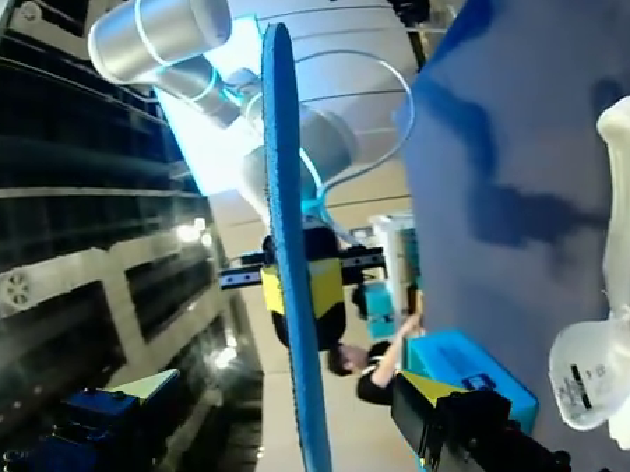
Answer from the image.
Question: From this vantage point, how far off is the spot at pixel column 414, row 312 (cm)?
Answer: 185.3

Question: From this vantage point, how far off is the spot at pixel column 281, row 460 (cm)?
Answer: 188.9

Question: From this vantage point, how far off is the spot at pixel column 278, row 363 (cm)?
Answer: 265.6

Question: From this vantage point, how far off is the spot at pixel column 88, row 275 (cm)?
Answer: 346.8

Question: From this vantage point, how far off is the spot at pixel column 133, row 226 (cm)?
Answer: 458.5

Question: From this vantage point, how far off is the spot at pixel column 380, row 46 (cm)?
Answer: 192.4

